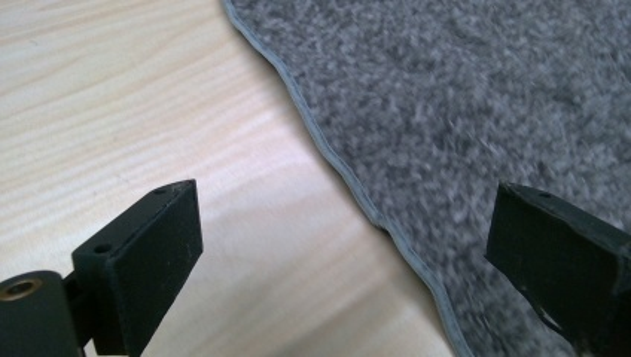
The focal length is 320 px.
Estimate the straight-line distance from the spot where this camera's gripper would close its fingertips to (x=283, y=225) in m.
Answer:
0.033

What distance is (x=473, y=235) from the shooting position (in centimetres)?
13.3

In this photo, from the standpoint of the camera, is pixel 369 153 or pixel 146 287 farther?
pixel 369 153

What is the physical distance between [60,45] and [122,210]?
10.8cm

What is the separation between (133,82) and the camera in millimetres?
161

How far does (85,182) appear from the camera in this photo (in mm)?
135

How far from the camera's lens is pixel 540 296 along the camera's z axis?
77 millimetres

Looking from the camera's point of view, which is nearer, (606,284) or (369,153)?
(606,284)

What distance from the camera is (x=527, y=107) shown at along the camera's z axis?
16.6cm

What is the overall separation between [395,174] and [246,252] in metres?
0.073

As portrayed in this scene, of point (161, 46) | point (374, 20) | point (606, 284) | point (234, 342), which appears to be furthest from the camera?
point (374, 20)

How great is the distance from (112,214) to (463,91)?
0.577 feet

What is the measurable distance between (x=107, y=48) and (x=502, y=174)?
20.9cm

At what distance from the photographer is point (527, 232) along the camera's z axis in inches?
3.19

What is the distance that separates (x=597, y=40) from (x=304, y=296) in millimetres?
227

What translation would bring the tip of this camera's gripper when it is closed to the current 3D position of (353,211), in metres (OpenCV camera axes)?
(0.006, 0.008, 0.024)

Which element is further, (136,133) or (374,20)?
(374,20)

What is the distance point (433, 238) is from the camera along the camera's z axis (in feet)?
0.437

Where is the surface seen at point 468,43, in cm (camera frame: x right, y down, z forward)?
(9.0, -7.8, 18.7)

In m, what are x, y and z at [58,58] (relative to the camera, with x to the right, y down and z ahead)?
(-0.132, -0.062, 0.165)

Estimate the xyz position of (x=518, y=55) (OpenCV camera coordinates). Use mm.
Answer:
(116, -69, 182)

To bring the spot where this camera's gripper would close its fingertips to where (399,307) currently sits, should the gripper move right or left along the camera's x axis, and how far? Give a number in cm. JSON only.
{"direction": "right", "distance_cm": 2.1}

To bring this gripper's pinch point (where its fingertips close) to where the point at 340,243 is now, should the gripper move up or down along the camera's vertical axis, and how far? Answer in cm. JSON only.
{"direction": "down", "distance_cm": 2.0}

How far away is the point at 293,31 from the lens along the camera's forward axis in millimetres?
184

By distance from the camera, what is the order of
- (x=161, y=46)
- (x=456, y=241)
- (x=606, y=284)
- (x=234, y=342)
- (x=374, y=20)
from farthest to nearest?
1. (x=374, y=20)
2. (x=161, y=46)
3. (x=456, y=241)
4. (x=234, y=342)
5. (x=606, y=284)

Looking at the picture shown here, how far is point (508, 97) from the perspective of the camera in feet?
0.550

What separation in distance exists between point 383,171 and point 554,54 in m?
0.133
